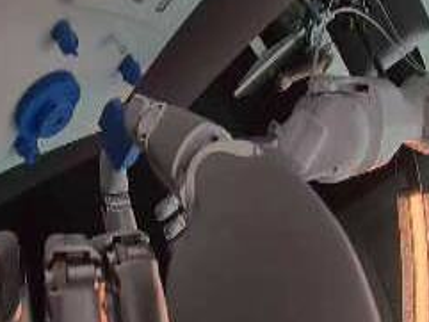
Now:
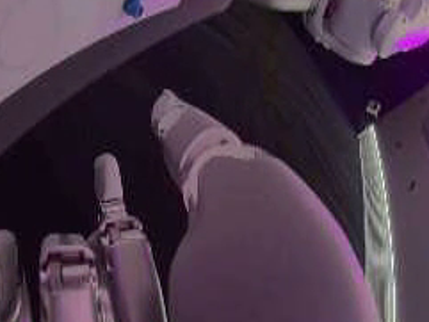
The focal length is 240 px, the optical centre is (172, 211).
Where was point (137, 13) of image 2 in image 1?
[32, 151]
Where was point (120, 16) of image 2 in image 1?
[13, 154]
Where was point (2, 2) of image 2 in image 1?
out of view
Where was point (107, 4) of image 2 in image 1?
out of view
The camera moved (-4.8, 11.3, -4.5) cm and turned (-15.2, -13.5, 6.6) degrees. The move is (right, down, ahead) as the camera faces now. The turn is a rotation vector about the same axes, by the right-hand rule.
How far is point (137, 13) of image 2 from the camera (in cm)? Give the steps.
Match in image 1: (32, 151)
Lens distortion: too large to triangulate
Estimated depth ≈ 25.9 cm
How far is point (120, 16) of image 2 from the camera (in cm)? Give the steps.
Match in image 1: (13, 154)
Lens distortion: too large to triangulate
Estimated depth ≈ 26.5 cm
